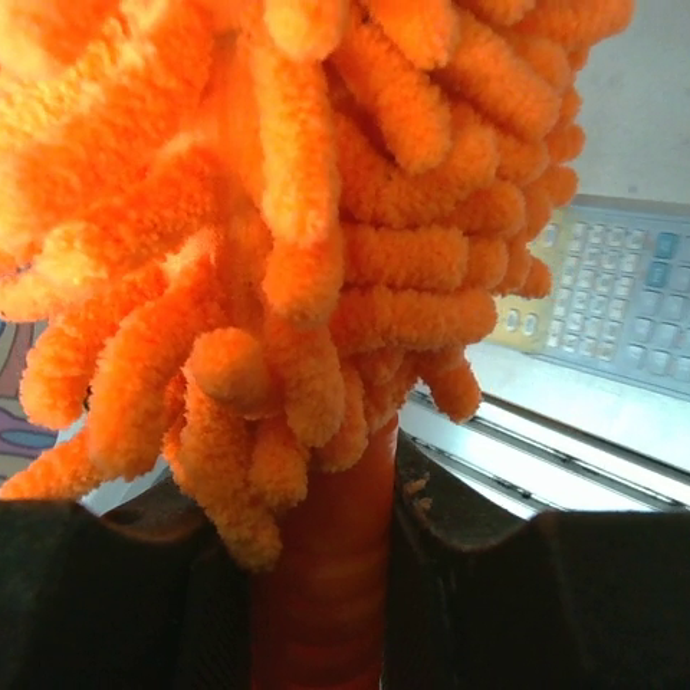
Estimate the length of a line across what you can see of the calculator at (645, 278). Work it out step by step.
Actual size ≈ 8.3 cm
Endpoints: (617, 380), (665, 207)
Size in the image = √((665 - 617)² + (380 - 207)²) = 180 px
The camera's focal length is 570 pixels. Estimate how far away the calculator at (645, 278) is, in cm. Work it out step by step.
Distance = focal length × actual size / size in the image = 570 × 8.3 / 180 = 26.3 cm
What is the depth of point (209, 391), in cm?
6.4
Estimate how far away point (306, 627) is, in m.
0.09
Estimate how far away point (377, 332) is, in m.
0.07
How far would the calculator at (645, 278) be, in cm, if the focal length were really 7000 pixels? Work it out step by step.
Distance = focal length × actual size / size in the image = 7000 × 8.3 / 180 = 322.8 cm
